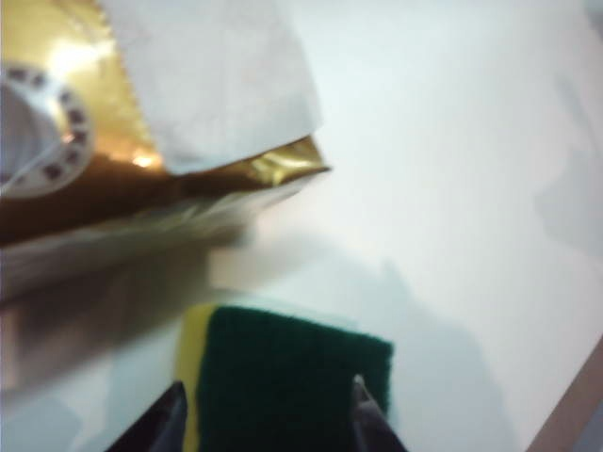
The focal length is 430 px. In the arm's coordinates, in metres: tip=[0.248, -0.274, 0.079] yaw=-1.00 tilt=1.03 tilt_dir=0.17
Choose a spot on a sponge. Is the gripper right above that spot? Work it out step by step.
Sponge: at (267, 377)
Where the gripper would land: (218, 399)
Offset right in the image ≈ 0.014 m
Offset up in the image ≈ 0.007 m
Image right, in the arm's axes = (cos(yaw), sin(yaw)) = (cos(-1.00), sin(-1.00)) = (0.540, -0.841)
Image up, in the arm's axes = (-sin(yaw), cos(yaw)) = (0.841, 0.540)
Move = offset right × image right + offset up × image up = 0.014 × (0.540, -0.841) + 0.007 × (0.841, 0.540) = (0.013, -0.008) m
Target = tip + move = (0.248, -0.274) + (0.013, -0.008) = (0.261, -0.282) m
Length of the move = √(0.013² + (-0.008)²) = 0.015 m
Lined up (within 0.02 m)? 0.015 < 0.02, so yes
